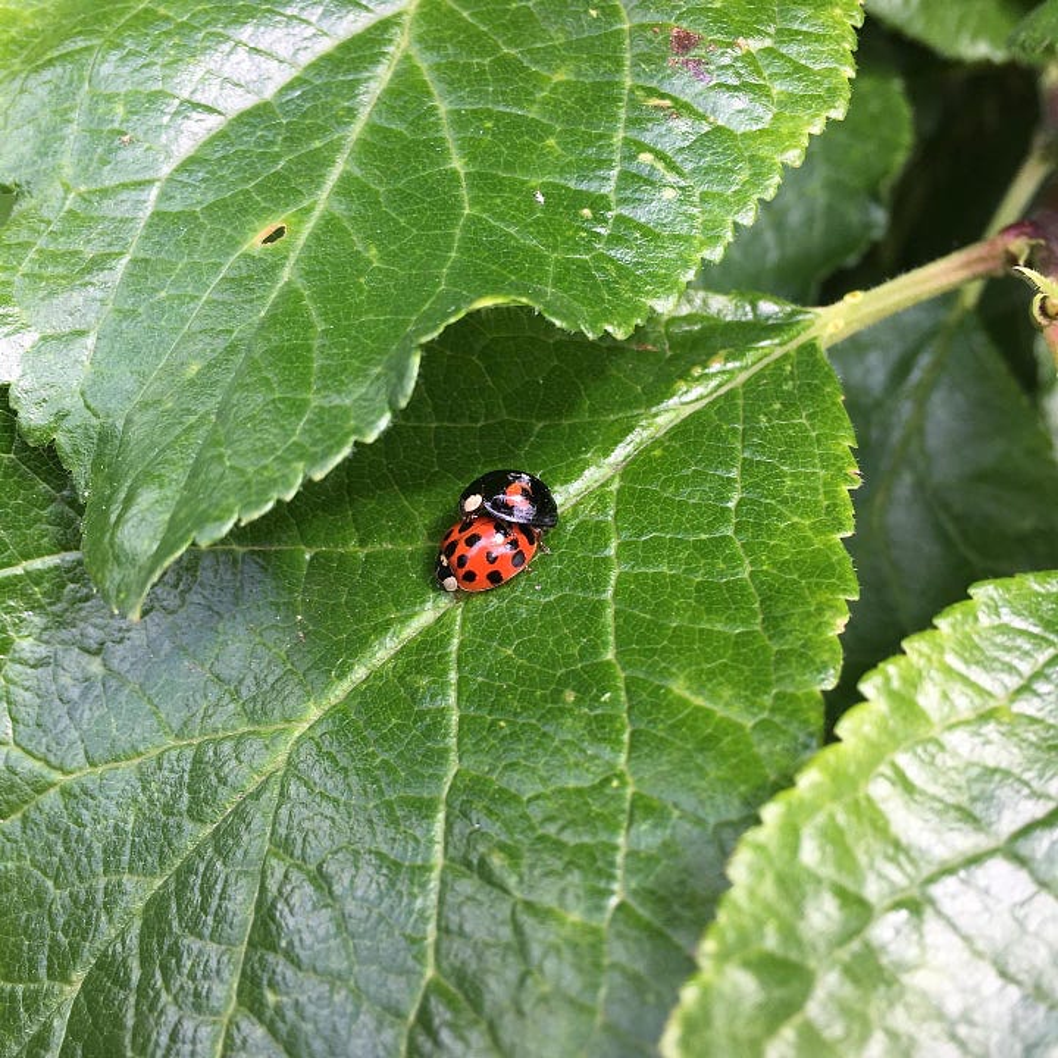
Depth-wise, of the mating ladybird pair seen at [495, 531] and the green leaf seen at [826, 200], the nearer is the mating ladybird pair.
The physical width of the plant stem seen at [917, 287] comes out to 0.2 cm.
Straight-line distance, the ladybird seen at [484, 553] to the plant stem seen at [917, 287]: 3.7 cm.
